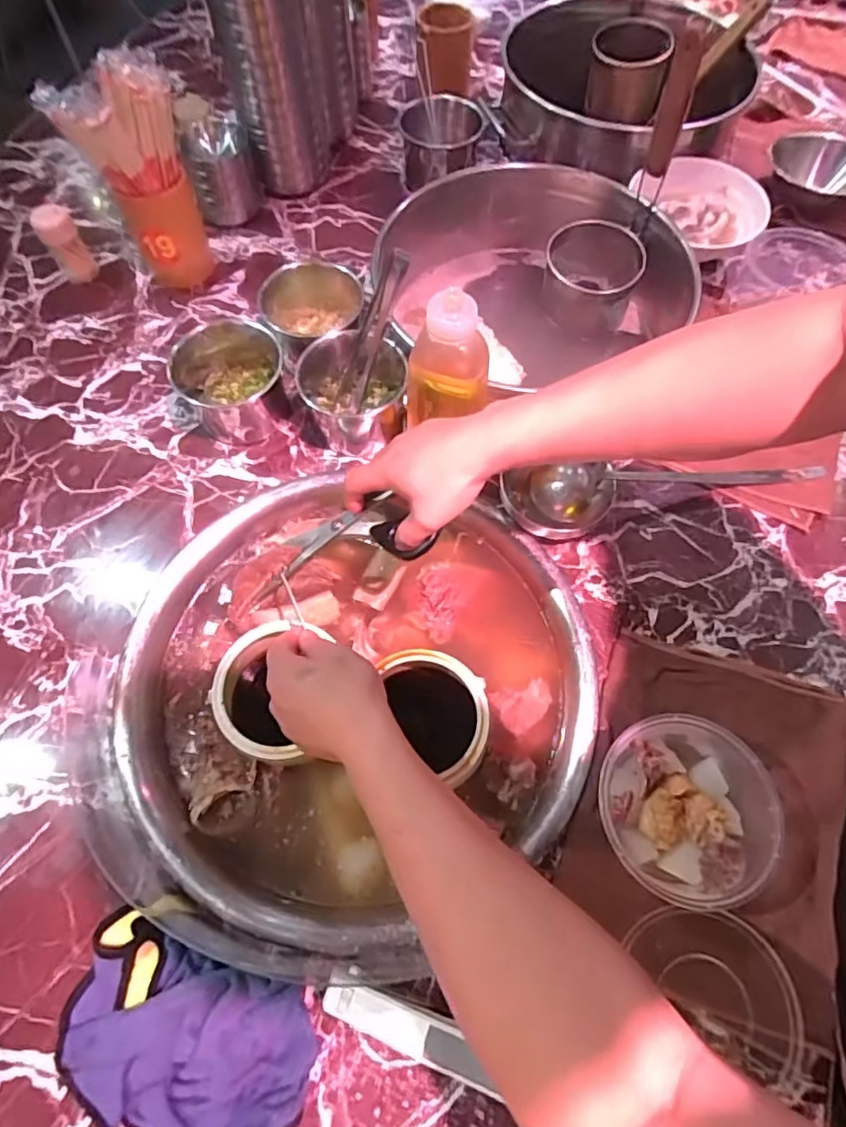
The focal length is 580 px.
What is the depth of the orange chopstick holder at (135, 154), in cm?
68.1
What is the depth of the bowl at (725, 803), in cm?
47.1
